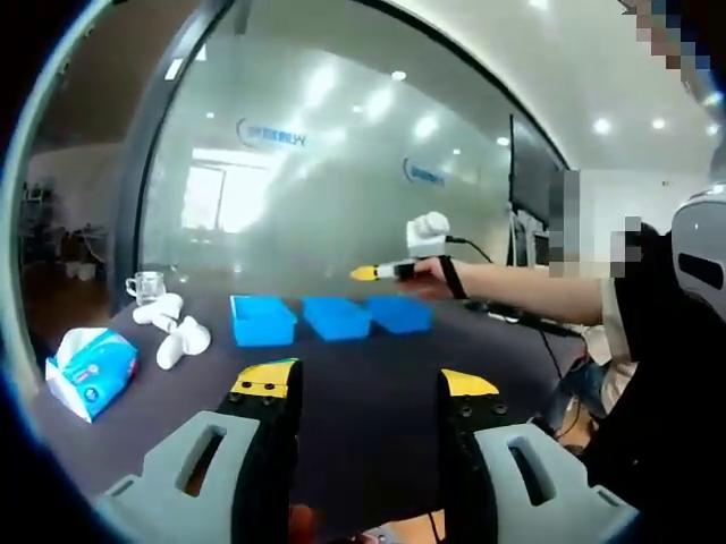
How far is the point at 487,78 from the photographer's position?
128.3cm

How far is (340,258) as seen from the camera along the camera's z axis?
84.6 cm

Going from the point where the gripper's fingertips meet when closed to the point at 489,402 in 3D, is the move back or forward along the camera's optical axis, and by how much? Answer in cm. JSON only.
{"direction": "back", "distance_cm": 5.4}

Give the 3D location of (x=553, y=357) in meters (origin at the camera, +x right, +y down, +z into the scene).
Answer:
(0.435, 0.228, 0.414)

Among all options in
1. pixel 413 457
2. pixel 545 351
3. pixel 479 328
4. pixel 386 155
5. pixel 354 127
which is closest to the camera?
pixel 413 457

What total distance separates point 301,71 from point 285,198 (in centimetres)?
49.8

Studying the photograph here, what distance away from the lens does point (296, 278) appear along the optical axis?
30.52 inches

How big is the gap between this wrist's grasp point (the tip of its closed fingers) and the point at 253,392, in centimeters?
6.8

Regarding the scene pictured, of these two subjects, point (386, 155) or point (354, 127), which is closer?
point (354, 127)

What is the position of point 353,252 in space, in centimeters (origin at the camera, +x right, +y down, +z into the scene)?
(-5.9, -3.4, 86.6)

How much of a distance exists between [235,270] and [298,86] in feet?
2.20

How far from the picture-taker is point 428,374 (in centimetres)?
36.7

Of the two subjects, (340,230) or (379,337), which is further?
(340,230)

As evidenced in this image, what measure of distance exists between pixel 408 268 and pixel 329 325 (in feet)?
0.64

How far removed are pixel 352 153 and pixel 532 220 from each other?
3.478 ft

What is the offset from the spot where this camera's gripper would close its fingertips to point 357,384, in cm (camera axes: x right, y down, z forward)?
(-1.5, 13.1, 19.7)

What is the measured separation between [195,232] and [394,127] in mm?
834

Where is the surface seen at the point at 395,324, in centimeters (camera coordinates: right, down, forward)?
(5.9, 14.7, 54.6)

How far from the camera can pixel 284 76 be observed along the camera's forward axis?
62.8cm

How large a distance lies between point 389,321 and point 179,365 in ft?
1.49

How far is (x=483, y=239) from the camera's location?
1263 mm

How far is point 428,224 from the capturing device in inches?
15.15

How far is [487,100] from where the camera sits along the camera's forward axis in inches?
47.43

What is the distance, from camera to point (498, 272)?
13.97 inches

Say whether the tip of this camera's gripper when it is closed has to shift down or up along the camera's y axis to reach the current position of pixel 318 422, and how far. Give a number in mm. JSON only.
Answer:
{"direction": "down", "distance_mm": 134}

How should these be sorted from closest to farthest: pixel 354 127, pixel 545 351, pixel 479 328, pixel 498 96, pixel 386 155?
pixel 545 351, pixel 479 328, pixel 354 127, pixel 386 155, pixel 498 96

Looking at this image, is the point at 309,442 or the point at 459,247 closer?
the point at 309,442
